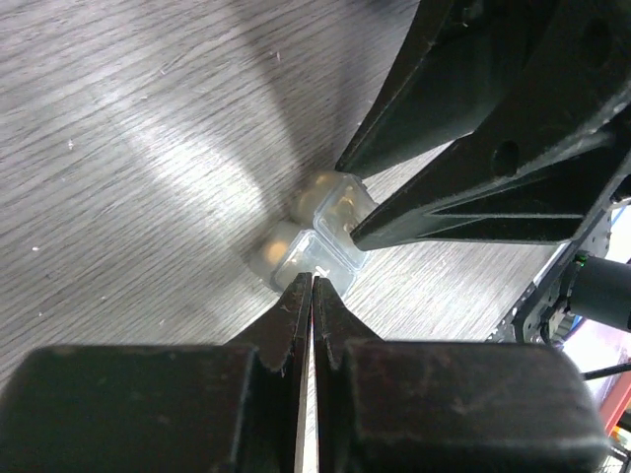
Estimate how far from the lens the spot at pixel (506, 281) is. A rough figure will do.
Estimated at 32 cm.
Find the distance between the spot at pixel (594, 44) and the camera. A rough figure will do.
Estimated at 7 cm.
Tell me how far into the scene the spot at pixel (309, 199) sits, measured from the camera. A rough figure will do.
Around 16 cm.
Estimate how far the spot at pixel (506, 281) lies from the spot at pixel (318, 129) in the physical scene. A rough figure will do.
Around 24 cm, point to point.
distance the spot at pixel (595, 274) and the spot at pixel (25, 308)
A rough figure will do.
44 cm or so.
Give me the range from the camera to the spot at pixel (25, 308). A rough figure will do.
Maybe 12 cm.
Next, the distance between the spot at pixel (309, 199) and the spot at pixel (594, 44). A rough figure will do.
My estimate is 11 cm.
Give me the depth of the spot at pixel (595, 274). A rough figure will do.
That's 37 cm.
